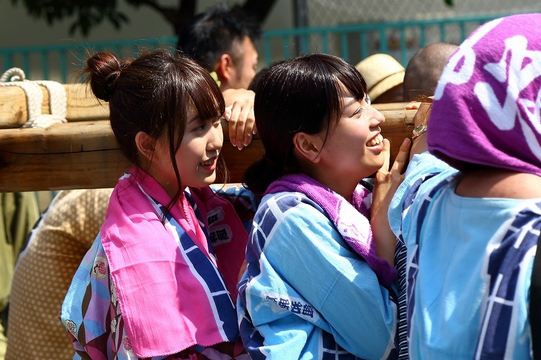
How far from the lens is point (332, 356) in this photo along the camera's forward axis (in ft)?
10.8

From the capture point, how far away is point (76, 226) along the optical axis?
5.75 meters

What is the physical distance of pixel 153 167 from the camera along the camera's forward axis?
391 cm

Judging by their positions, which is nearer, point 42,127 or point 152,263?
point 152,263

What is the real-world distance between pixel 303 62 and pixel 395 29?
9.35 metres

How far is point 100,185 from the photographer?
4.16m

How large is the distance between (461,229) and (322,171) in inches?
50.0

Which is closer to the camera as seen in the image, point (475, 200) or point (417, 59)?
point (475, 200)

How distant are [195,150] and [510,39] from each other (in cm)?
150

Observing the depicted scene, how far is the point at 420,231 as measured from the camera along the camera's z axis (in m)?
2.79

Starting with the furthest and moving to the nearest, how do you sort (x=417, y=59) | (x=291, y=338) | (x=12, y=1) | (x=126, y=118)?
(x=12, y=1)
(x=417, y=59)
(x=126, y=118)
(x=291, y=338)

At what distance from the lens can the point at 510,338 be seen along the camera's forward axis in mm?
2246

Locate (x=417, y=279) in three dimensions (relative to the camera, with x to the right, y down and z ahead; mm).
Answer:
(280, 191, 2662)

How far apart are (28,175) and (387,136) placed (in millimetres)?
1106

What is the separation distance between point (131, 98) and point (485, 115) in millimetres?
1598

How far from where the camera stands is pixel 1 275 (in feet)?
25.4

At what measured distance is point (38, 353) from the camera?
5.71 metres

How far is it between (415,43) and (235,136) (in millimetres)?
9380

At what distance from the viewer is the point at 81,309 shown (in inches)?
149

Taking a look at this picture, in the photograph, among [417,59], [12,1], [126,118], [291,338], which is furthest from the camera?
[12,1]

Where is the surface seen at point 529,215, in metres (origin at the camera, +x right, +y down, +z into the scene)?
(0.43, 0.06, 2.32)

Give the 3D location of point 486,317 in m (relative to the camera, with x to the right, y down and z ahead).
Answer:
(0.36, 0.23, 2.31)

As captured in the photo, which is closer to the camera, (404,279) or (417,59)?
(404,279)
